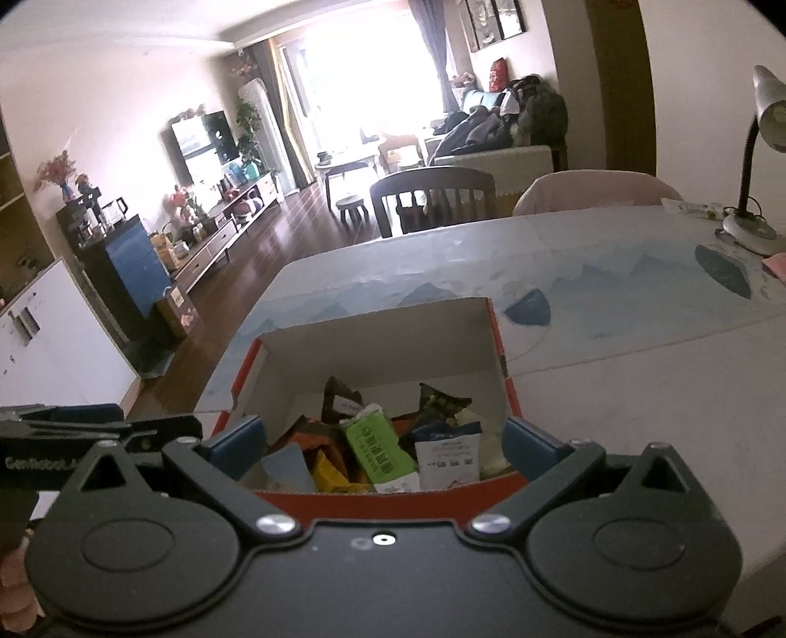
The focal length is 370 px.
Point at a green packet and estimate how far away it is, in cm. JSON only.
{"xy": [372, 439], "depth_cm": 33.3}
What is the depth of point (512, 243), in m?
0.677
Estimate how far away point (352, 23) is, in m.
3.398
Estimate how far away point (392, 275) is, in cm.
68.4
